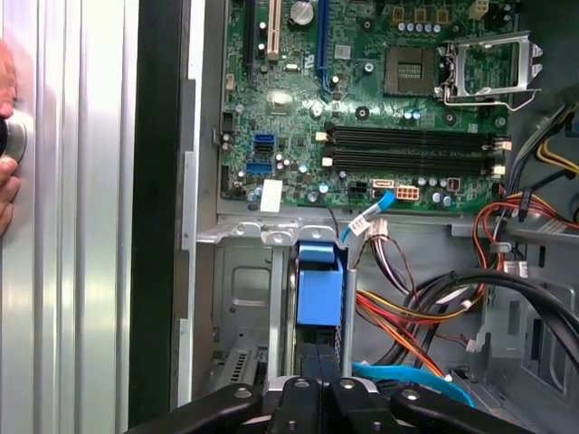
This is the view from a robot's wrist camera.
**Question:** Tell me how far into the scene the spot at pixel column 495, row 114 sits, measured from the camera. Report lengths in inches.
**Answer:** Somewhere near 11.9 in.

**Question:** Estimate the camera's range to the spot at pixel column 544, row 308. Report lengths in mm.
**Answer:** Roughly 225 mm.

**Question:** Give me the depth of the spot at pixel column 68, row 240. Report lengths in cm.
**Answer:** I'd estimate 33.1 cm.

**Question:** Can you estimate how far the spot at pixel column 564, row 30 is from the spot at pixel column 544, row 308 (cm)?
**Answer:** About 19.7 cm apart.

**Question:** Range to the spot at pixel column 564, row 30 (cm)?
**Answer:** The depth is 25.3 cm.

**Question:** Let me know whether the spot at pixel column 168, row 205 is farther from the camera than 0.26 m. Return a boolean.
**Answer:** false

